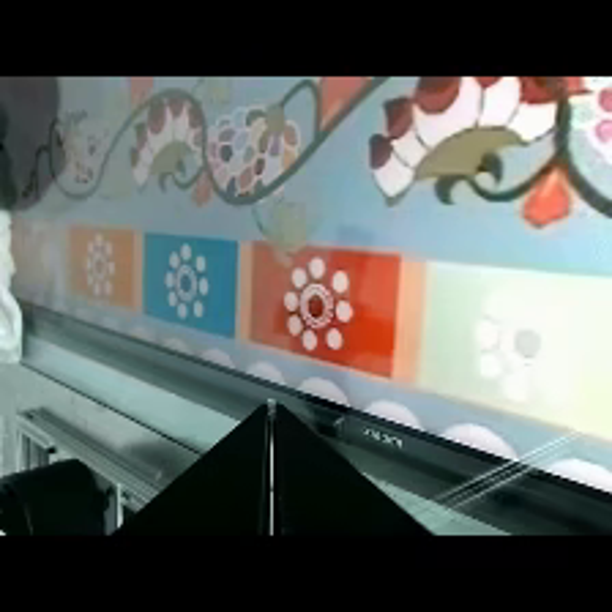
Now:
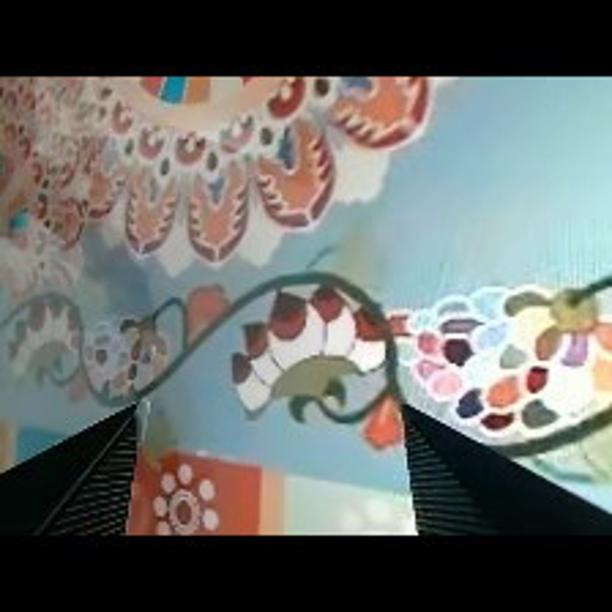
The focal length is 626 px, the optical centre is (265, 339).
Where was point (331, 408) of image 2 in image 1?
[485, 186]
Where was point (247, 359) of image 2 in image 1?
[387, 140]
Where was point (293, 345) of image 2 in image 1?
[443, 119]
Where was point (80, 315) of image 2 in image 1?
[202, 111]
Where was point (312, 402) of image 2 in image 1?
[462, 181]
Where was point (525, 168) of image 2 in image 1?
out of view
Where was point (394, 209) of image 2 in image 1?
out of view
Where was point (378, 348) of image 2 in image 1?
[547, 112]
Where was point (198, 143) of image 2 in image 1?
out of view
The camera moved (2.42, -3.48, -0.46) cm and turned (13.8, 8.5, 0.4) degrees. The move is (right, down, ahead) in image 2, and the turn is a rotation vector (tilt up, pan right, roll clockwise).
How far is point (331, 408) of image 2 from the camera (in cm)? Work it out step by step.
In image 1: (485, 186)
Lens distortion: small
With the camera's turn undone = (485, 186) rotated by (-13.8, -8.5, -0.4) degrees = (380, 342)
Parallax in y = 342 - 408 = -66 px
Pixels from centre = 342 - 339 = 3 px
Depth = (focal length × move down - pixels from centre × move ahead) / parallax = (626 × (-3.48) - 3 × (-0.46)) / (-66) = (-2178.48 - (-1.38)) / (-66) = -2177.1 / (-66) = 33.0 cm
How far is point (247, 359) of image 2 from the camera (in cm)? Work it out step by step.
In image 1: (387, 140)
Lens distortion: small
With the camera's turn undone = (387, 140) rotated by (-13.8, -8.5, -0.4) degrees = (288, 299)
Parallax in y = 299 - 359 = -60 px
Pixels from centre = 299 - 339 = -40 px
Depth = (focal length × move down - pixels from centre × move ahead) / parallax = (626 × (-3.48) - (-40) × (-0.46)) / (-60) = (-2178.48 - 18.4) / (-60) = -2196.88 / (-60) = 36.6 cm
